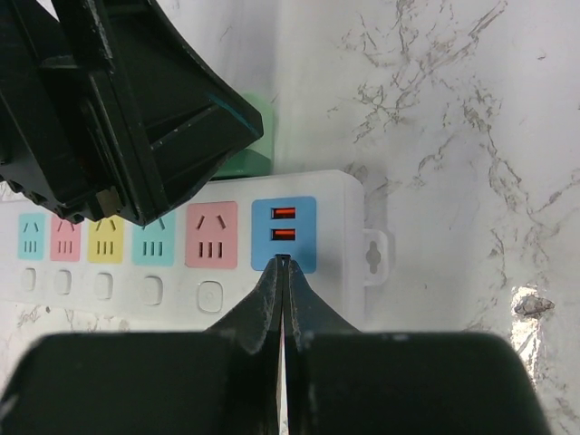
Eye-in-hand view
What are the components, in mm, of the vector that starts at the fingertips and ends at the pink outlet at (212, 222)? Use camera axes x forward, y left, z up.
(33, 37, 19)
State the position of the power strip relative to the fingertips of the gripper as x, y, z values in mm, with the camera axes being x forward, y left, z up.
(40, 55, -7)
